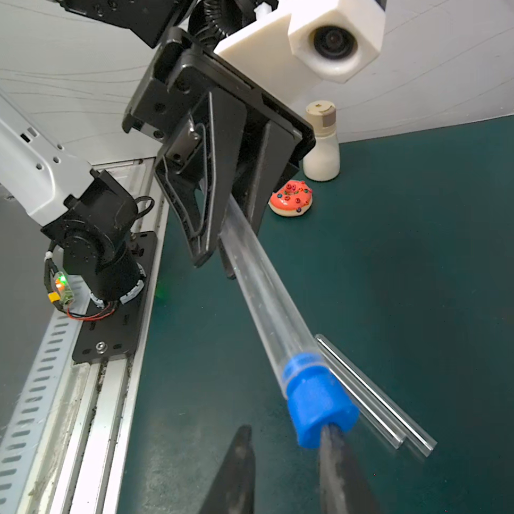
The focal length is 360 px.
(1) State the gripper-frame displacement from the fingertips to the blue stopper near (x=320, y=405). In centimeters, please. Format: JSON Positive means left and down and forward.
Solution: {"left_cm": -0.9, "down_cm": -1.2, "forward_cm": 0.2}
